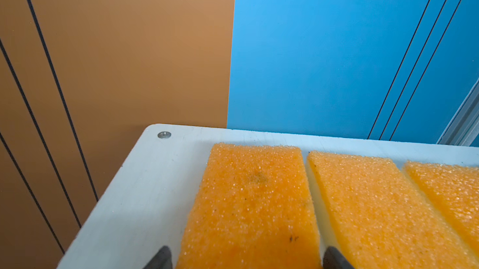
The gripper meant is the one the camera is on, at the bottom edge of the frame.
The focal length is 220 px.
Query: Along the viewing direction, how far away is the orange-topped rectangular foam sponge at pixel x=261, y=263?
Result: ~93 mm
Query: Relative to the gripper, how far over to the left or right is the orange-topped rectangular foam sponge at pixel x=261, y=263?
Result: 6 mm right
